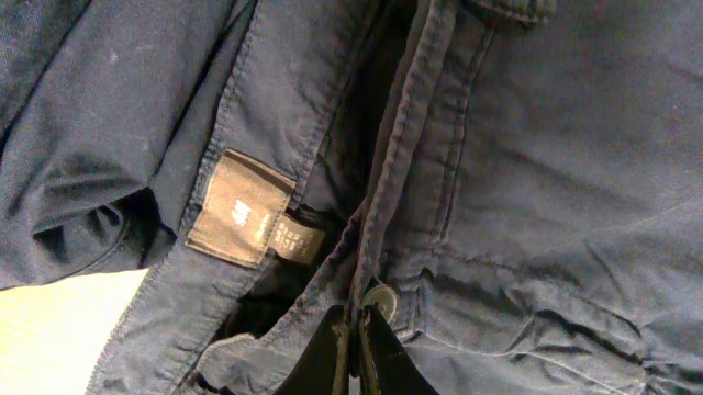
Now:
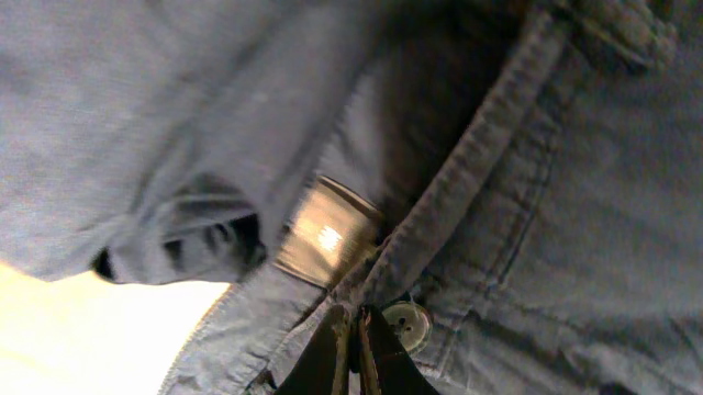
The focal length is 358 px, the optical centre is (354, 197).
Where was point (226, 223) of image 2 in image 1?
[110, 204]
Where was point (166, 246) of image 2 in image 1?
[42, 237]
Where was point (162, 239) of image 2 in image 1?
[36, 230]
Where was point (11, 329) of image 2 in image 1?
out of view
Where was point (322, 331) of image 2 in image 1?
on the gripper
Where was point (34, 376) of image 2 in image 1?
out of view
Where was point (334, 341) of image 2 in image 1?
on the gripper
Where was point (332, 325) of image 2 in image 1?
on the gripper
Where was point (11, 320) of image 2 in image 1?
out of view
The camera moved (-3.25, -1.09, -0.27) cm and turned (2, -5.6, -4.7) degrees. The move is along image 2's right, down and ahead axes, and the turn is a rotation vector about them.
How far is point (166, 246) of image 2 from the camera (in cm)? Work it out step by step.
Match in image 1: (42, 237)
Lens distortion: small
Without the rotation = (42, 237) rotated by (-2, 5.6, 4.7) degrees = (96, 224)
Shift in x = 96 - 166 = -70 px
Pixels from centre = 96 - 354 = -258 px
Depth = (focal length * move right - pixels from centre * move ahead) / shift = (358 * (-3.25) - (-258) * (-0.27)) / (-70) = (-1163.5 - 69.66) / (-70) = -1233.16 / (-70) = 17.6 cm
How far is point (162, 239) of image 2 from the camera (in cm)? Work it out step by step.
Match in image 1: (36, 230)
Lens distortion: small
Without the rotation = (36, 230) rotated by (-2, 5.6, 4.7) degrees = (91, 217)
Shift in x = 91 - 162 = -71 px
Pixels from centre = 91 - 354 = -263 px
Depth = (focal length * move right - pixels from centre * move ahead) / shift = (358 * (-3.25) - (-263) * (-0.27)) / (-71) = (-1163.5 - 71.01) / (-71) = -1234.51 / (-71) = 17.4 cm
